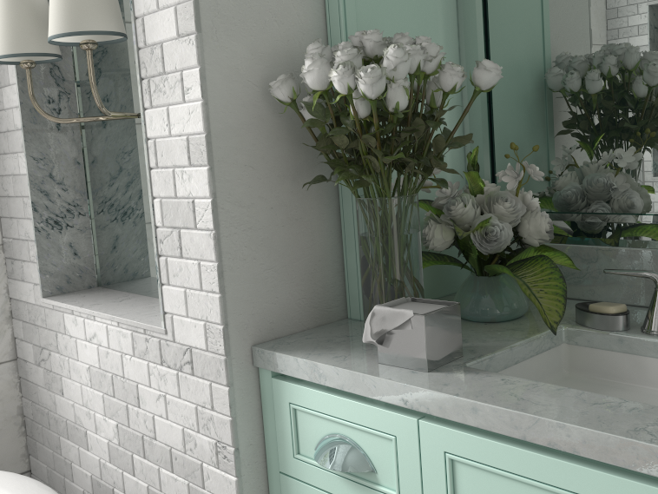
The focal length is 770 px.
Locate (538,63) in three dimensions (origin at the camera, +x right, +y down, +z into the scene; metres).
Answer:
(0.51, -0.44, 1.87)

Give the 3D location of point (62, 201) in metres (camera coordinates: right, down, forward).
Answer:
(-0.81, -0.14, 2.31)

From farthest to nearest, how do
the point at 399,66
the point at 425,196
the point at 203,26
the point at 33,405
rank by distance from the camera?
the point at 33,405 → the point at 425,196 → the point at 203,26 → the point at 399,66

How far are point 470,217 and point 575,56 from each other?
48 cm

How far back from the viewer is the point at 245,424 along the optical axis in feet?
5.46

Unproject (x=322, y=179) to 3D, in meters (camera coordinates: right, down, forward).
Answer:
(-0.01, -0.14, 1.64)

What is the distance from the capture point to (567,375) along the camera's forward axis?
167cm

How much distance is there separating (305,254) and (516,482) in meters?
0.73

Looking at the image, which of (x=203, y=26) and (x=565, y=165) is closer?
(x=203, y=26)

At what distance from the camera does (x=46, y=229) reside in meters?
2.28

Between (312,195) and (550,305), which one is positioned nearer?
(550,305)

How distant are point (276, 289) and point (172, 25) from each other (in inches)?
23.9

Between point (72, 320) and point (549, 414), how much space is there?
1447 mm

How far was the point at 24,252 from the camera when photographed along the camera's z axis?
2.34 m

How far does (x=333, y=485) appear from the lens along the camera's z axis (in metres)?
1.54

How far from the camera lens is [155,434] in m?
1.90

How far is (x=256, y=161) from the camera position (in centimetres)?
165

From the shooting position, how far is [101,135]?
2258 mm

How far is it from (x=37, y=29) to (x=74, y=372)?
3.14ft

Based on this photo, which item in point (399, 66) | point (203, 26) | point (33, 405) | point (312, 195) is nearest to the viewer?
point (399, 66)

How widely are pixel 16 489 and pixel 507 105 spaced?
1.57m

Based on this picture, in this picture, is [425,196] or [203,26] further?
[425,196]

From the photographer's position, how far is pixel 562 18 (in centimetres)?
181
